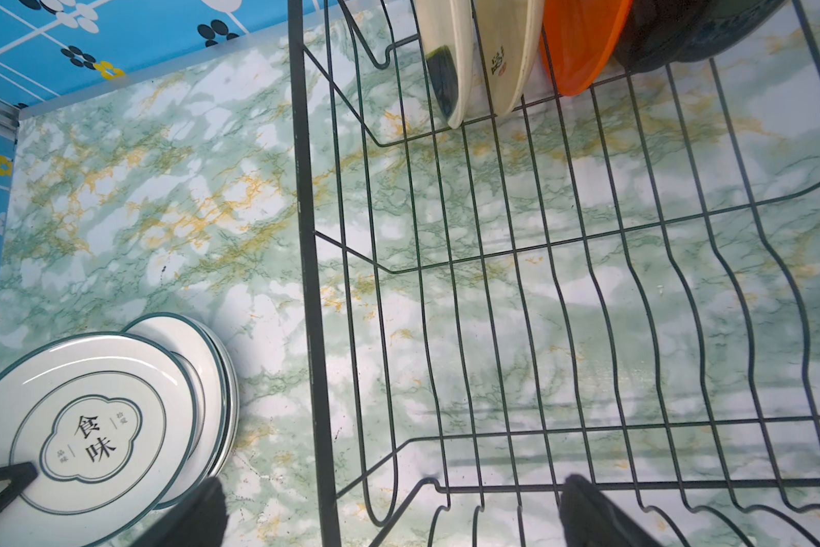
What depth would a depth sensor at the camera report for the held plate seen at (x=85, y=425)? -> 35.0 cm
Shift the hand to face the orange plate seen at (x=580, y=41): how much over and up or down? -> Right 13.7 cm, up 13.3 cm
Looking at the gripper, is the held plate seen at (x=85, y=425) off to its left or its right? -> Left
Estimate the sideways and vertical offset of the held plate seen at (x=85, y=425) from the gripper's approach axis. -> Left 30.7 cm, down 17.5 cm
